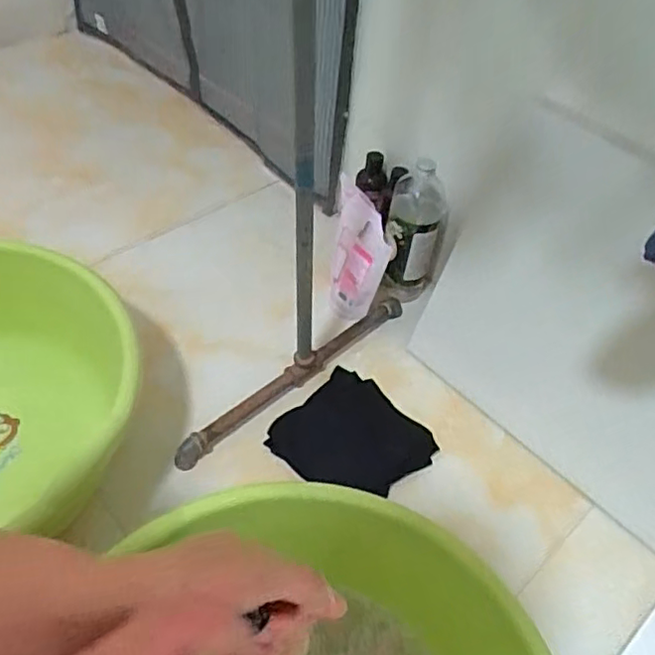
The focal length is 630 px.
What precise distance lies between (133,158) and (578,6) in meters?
0.825

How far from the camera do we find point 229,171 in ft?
3.959

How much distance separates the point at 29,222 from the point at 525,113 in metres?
0.823

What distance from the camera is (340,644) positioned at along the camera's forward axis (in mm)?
664

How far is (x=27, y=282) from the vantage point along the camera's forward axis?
0.814m

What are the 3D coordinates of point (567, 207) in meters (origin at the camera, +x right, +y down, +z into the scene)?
(0.292, -0.146, 0.766)

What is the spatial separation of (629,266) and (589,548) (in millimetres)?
361

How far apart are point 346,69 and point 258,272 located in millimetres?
377

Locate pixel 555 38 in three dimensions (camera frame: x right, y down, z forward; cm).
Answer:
(25.4, -32.2, 70.0)

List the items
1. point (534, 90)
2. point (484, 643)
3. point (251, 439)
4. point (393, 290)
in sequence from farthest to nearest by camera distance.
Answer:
1. point (393, 290)
2. point (251, 439)
3. point (534, 90)
4. point (484, 643)

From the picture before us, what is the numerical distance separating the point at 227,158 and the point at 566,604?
948mm

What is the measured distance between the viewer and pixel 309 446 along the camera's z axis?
2.754 feet

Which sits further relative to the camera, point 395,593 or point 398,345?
point 398,345

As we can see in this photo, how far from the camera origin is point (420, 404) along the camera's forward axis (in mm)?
885

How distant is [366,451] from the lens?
0.841 metres

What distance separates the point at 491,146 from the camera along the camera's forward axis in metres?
0.829

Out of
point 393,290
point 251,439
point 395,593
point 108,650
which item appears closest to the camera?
point 108,650

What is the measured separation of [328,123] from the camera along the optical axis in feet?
3.596

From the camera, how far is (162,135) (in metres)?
1.215

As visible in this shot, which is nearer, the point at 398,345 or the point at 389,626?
the point at 389,626

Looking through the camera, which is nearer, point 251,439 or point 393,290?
point 251,439

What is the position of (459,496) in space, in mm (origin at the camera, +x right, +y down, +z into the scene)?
(173, 221, 819)

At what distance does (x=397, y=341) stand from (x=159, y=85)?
2.648ft
